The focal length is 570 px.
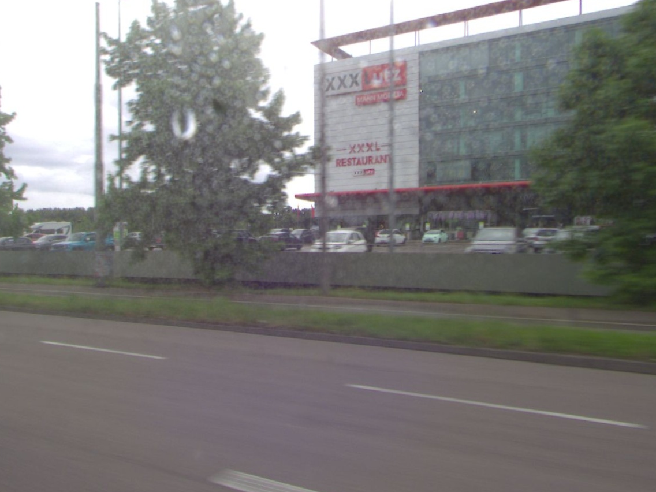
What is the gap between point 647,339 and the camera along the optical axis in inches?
330

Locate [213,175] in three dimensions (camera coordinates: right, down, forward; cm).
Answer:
(-378, -223, 1839)

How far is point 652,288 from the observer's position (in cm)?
1199

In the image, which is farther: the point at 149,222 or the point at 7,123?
the point at 7,123

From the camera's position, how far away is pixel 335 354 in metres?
8.77

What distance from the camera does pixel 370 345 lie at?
9538 millimetres

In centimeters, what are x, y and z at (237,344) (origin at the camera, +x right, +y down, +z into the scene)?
(-154, 159, 942)

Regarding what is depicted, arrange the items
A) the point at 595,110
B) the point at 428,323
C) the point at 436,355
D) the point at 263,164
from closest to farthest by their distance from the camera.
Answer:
the point at 436,355
the point at 428,323
the point at 595,110
the point at 263,164

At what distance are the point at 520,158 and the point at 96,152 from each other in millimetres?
60065

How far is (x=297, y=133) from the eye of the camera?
19.9 metres

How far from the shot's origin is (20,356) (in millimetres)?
8122

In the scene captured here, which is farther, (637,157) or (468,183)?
(468,183)

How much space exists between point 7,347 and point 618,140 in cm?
1163

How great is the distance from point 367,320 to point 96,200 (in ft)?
43.1

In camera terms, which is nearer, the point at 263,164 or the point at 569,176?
the point at 569,176

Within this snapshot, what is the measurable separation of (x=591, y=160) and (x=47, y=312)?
13.4 metres

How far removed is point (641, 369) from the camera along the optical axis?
7738 millimetres

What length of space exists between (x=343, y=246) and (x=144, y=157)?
994cm

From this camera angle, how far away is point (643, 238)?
39.4ft

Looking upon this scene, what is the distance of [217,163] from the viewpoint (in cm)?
1843

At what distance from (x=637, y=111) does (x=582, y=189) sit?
1935mm

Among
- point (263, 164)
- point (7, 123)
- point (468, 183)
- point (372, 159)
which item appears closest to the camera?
point (263, 164)

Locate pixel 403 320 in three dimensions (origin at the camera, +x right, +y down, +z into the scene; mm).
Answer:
(1325, 1289, 10266)
